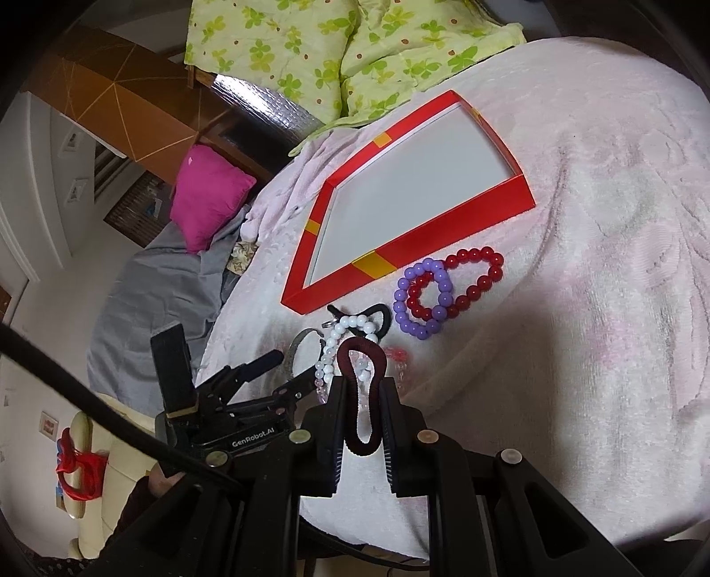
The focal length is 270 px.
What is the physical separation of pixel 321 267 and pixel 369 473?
0.778 feet

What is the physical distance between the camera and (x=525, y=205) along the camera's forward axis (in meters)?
0.150

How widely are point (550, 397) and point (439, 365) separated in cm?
7.0

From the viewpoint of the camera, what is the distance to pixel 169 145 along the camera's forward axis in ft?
2.551

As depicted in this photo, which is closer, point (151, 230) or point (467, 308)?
point (467, 308)

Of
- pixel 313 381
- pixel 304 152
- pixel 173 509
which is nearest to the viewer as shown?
pixel 173 509

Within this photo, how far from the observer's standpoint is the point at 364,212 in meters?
0.309

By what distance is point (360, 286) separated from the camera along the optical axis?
0.819 ft

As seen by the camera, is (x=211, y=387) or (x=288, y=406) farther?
(x=211, y=387)

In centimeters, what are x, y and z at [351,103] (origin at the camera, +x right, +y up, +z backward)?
(-2.7, 69.5, -70.7)

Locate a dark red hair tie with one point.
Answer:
(362, 386)

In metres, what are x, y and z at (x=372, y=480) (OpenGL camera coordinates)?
(0.008, -0.108, -0.153)

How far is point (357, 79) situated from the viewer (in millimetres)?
627

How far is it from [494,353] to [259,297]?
42.2 cm

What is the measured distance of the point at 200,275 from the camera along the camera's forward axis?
2.610 feet

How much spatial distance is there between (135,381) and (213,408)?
2.428 ft

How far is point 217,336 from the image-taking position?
62.3 cm

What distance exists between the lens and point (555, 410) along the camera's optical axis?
0.318 feet
